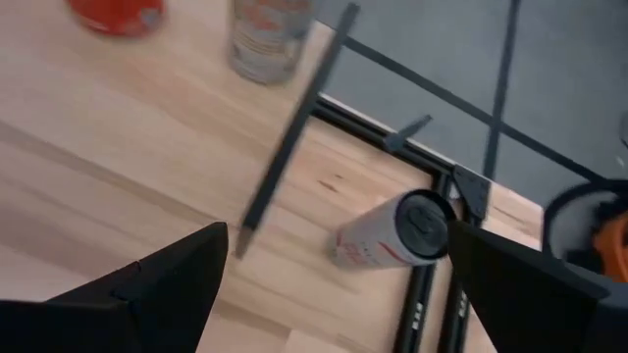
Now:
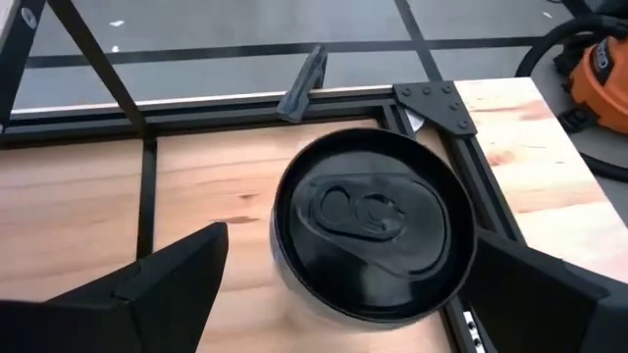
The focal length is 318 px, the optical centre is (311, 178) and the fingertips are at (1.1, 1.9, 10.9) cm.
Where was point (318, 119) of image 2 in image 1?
[401, 157]
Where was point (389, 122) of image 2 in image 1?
[440, 184]
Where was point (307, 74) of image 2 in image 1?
[412, 129]
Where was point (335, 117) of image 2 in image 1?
[411, 161]
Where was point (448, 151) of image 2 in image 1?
[463, 219]
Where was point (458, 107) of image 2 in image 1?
[484, 199]
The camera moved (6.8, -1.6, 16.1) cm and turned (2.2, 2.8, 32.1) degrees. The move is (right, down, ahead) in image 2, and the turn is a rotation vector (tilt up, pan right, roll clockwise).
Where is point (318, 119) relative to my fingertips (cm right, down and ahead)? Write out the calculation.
Same point in image 1: (401, 157)
Lens distortion: small
With the camera's turn undone = (401, 157) rotated by (-2.2, -2.8, -32.1) degrees = (364, 129)
Parallax in x = 364 - 318 = 46 px
Pixels from centre = 364 - 311 = 53 px
Depth = (focal length * move right - pixels from centre * move ahead) / parallax = (318 * 6.8 - 53 * 16.1) / 46 = (2162.4 - 853.3) / 46 = 1309.1 / 46 = 28.5 cm
Right of the camera = (x - centre x) * depth / focal length = (318 - 311) * 28.5 / 318 = 0.6 cm
Down from the camera = (y - centre y) * depth / focal length = (119 - 178) * 28.5 / 318 = -5.3 cm
From the fingertips = (right, down, depth) - fingertips = (0.6, -5.3, 28.5) - (1.1, 1.9, 10.9) = (-0.5, -7.2, 17.6) cm
Between the fingers? no
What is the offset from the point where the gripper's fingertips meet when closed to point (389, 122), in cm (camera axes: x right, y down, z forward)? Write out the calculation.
Same point in image 1: (440, 184)
Lens distortion: small
With the camera's turn undone = (440, 184) rotated by (-2.2, -2.8, -32.1) degrees = (410, 131)
Parallax in x = 410 - 389 = 21 px
Pixels from centre = 410 - 311 = 99 px
Depth = (focal length * move right - pixels from centre * move ahead) / parallax = (318 * 6.8 - 99 * 16.1) / 21 = (2162.4 - 1593.9) / 21 = 568.5 / 21 = 27.1 cm
Right of the camera = (x - centre x) * depth / focal length = (389 - 311) * 27.1 / 318 = 6.6 cm
Down from the camera = (y - centre y) * depth / focal length = (122 - 178) * 27.1 / 318 = -4.8 cm
From the fingertips = (right, down, depth) - fingertips = (6.6, -4.8, 27.1) - (1.1, 1.9, 10.9) = (5.5, -6.7, 16.2) cm
Between the fingers? no
